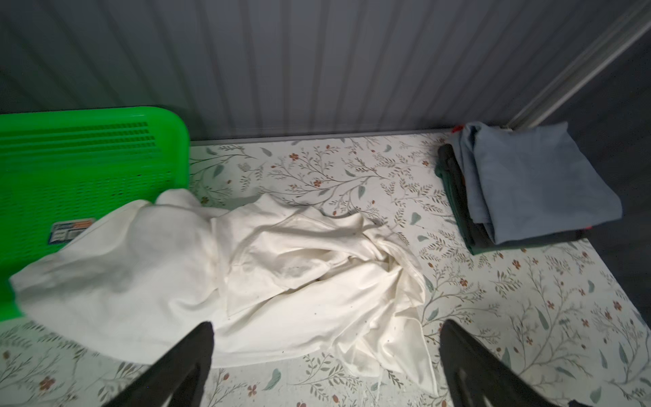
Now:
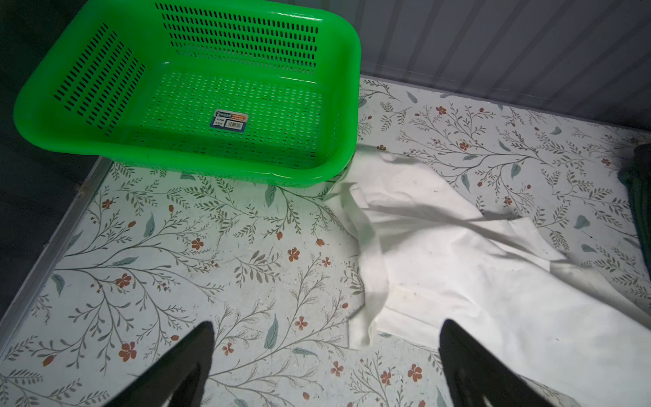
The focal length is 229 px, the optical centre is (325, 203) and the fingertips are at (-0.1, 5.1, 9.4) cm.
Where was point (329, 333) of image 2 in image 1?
out of view
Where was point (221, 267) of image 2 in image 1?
[81, 396]
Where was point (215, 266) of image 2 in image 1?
[73, 398]
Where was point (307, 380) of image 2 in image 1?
out of view
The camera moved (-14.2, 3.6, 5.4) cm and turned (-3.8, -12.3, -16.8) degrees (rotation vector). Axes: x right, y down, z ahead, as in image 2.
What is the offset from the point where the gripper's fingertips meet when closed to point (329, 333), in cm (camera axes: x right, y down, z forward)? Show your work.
In image 1: out of view, so can't triangulate
Depth by eye: about 27.8 cm
Right of the camera: about 0.5 cm
Down from the camera: about 14.8 cm
Offset = (right, down, depth) - fingertips = (0.5, 14.8, 27.8) - (-0.1, 5.1, 9.4) = (0.6, 9.7, 18.4) cm
Between the fingers? no
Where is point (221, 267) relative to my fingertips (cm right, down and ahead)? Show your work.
In image 1: (81, 396)
Lens distortion: small
Without the rotation = (81, 396) rotated by (3.8, 12.3, 16.8) degrees = (142, 286)
Shift in x = 142 - 221 = -79 px
Pixels from centre = 142 - 325 = -183 px
Depth = (focal length * move right - pixels from centre * move ahead) / shift = (229 * (-14.2) - (-183) * 5.4) / (-79) = (-3251.8 - (-988.2)) / (-79) = -2263.6 / (-79) = 28.7 cm
Right of the camera: about -13.0 cm
Down from the camera: about 7.4 cm
Offset = (right, down, depth) - fingertips = (-13.0, 7.4, 28.7) - (-0.1, 5.1, 9.4) = (-12.9, 2.3, 19.3) cm
Between the fingers? no
